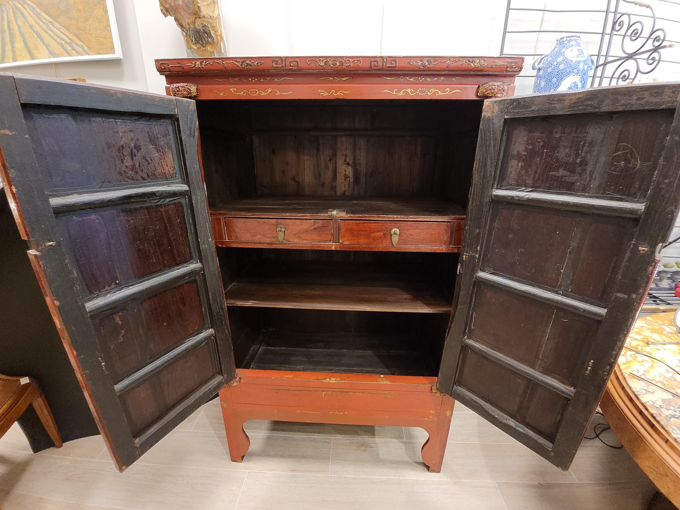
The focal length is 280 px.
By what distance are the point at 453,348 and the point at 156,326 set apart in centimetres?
105

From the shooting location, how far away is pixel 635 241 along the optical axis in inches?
26.1

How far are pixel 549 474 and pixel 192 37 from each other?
259 centimetres

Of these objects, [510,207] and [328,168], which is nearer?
[510,207]

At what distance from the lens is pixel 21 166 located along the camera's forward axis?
1.95 ft

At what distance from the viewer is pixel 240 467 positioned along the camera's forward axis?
134cm

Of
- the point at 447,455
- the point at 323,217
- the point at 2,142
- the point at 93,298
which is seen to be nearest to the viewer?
the point at 2,142

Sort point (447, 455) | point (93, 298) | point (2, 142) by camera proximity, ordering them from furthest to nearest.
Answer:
1. point (447, 455)
2. point (93, 298)
3. point (2, 142)

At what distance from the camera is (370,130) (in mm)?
1427

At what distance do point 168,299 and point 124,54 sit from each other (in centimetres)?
139

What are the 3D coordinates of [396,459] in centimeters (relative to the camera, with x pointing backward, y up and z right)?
(-138, -102, 28)

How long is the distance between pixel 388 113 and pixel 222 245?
103 centimetres

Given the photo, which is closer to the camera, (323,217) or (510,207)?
(510,207)

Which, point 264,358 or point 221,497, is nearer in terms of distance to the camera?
point 221,497

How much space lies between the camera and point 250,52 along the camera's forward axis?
1.36 meters

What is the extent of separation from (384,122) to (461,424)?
1.72 metres

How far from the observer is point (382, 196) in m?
1.51

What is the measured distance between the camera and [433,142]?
1437 mm

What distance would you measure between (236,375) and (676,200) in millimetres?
1469

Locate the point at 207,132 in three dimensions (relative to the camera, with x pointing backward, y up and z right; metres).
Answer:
(-1.13, 0.50, -0.54)

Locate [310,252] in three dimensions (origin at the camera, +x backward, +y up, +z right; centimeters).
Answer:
(-168, 2, -18)

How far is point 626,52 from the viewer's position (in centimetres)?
140

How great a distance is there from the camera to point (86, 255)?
0.71 meters
